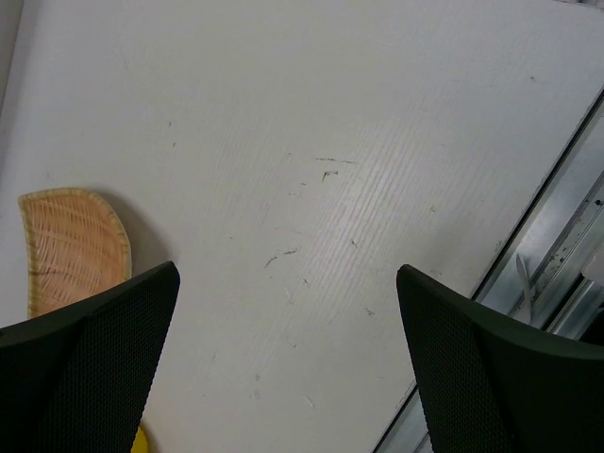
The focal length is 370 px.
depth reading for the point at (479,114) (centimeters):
22.2
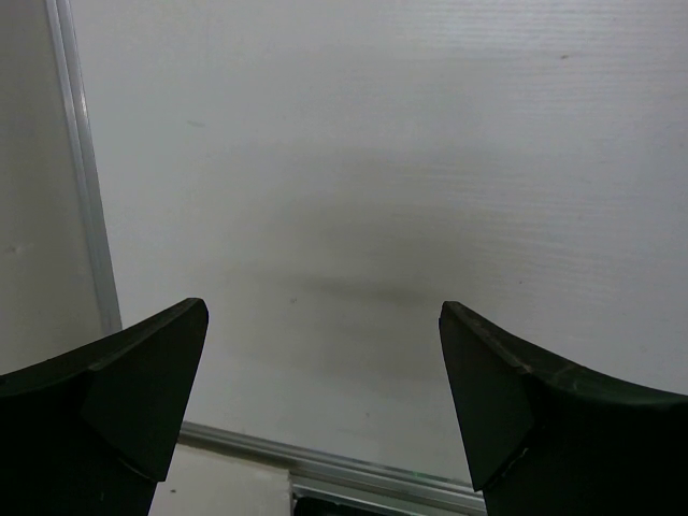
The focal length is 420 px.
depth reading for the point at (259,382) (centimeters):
33.7
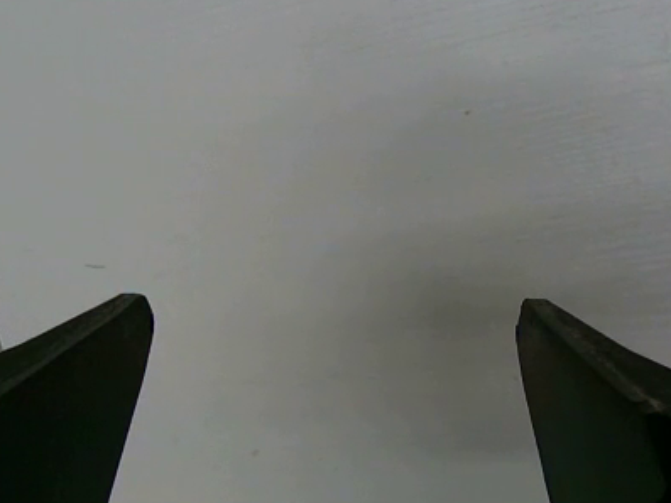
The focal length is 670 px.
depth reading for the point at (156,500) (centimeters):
40.3
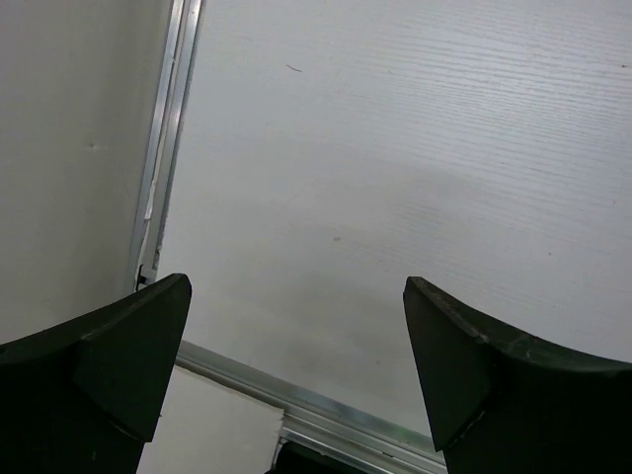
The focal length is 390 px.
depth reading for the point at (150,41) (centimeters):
35.0
